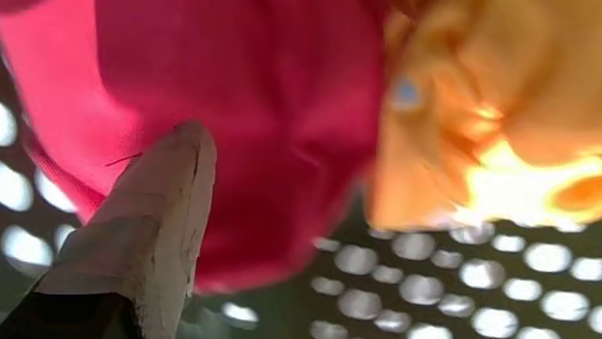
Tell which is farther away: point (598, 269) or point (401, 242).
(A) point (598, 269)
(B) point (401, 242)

B

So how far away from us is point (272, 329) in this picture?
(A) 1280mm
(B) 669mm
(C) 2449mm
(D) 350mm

D

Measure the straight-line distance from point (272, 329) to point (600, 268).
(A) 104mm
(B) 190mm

B

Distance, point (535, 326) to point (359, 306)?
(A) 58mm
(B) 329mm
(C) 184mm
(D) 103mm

D

